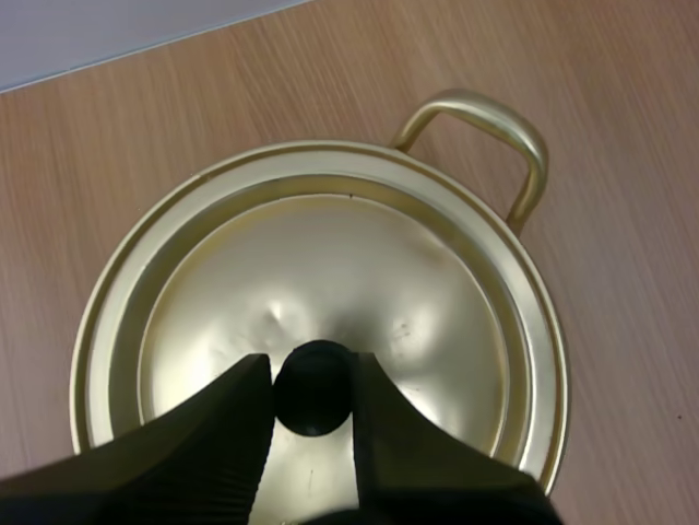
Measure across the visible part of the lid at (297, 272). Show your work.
Actual size: about 15.8 cm
Edge pixels: (112, 258), (546, 293)
Apparent size = sqrt((546 - 112)^2 + (293 - 258)^2) = 435 px
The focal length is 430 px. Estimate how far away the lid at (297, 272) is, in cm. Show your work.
Distance = focal length * actual size / apparent size = 430 * 15.8 / 435 = 15.6 cm
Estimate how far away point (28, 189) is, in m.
0.233
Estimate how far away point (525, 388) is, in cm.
14.7
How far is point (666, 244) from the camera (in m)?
0.214
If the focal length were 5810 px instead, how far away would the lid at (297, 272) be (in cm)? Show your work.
Distance = focal length * actual size / apparent size = 5810 * 15.8 / 435 = 211.0 cm
